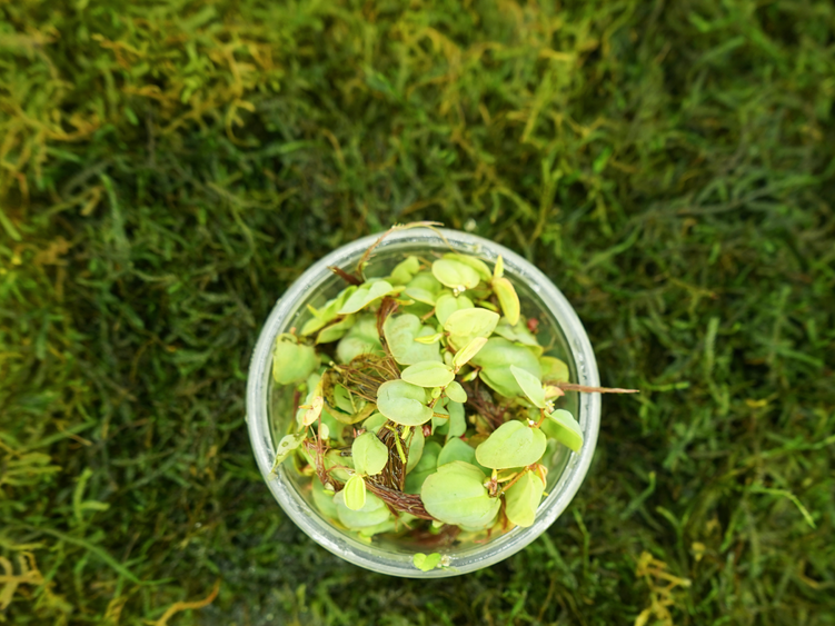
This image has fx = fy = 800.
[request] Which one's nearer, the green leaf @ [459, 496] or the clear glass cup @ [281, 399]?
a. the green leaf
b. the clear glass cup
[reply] a
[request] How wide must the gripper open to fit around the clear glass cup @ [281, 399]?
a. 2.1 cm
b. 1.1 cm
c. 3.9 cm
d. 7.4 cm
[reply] d
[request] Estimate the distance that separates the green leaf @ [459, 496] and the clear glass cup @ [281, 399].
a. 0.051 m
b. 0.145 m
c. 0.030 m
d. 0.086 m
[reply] a
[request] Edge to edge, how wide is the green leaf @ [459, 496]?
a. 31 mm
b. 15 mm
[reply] b
